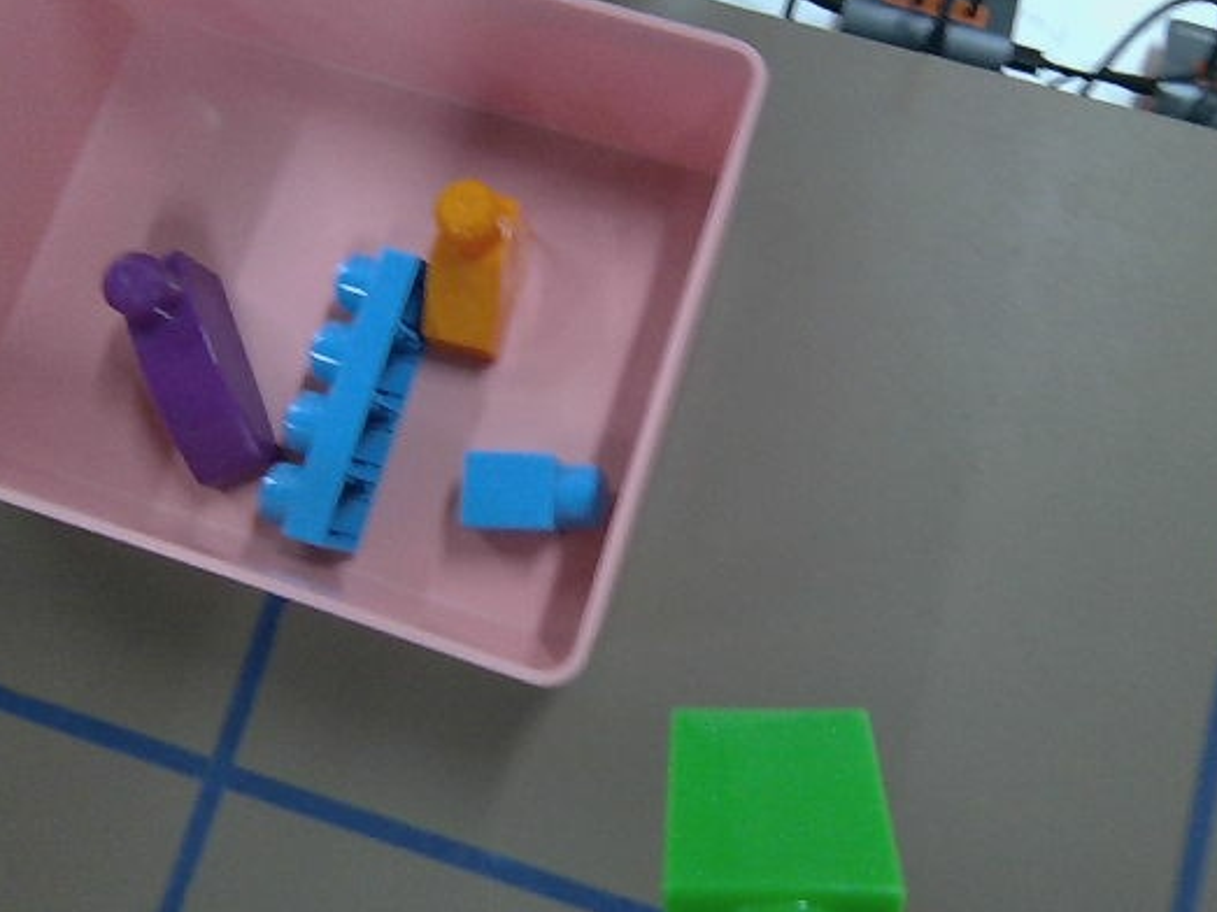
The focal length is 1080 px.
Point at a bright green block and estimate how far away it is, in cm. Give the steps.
Position in the image: (783, 852)
Edge pixels: (666, 848), (894, 848)
Apparent size = 894 - 666 = 228 px
Actual size ≈ 3.0 cm
Distance = focal length · actual size / apparent size = 1080 · 3.0 / 228 = 14.2 cm
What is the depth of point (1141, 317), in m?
0.479
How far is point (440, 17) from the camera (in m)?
0.440
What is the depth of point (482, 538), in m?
0.468
